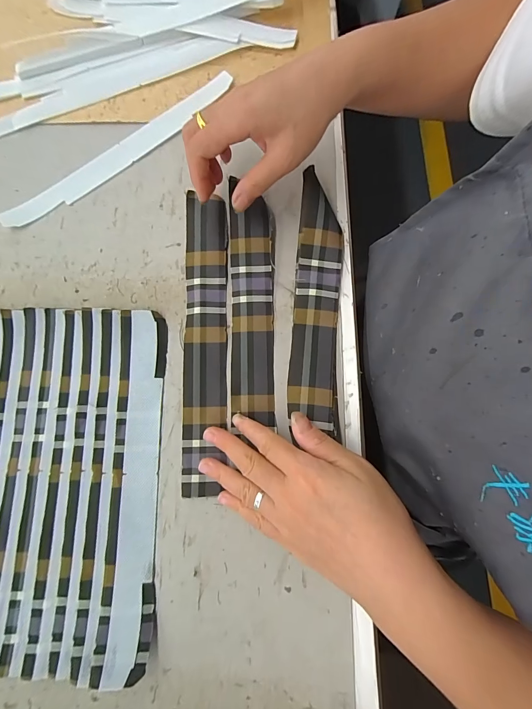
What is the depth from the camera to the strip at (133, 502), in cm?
23.9
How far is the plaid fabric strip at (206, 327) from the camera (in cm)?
27.1
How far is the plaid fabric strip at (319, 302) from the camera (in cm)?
26.2
